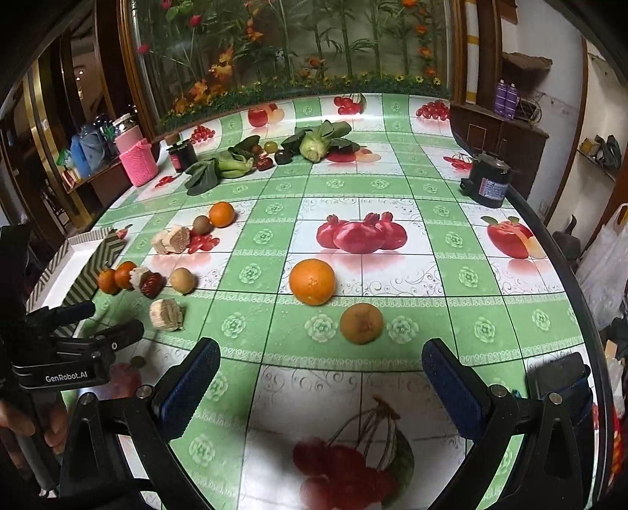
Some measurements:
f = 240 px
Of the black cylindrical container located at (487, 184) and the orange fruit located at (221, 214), the orange fruit is less tall.
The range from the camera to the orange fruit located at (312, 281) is 16.4 centimetres.
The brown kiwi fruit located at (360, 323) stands 1.7 centimetres high.
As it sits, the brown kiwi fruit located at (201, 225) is 2.0 centimetres tall.
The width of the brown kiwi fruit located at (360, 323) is 2.9 centimetres.
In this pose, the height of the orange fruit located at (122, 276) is 2.5 centimetres.
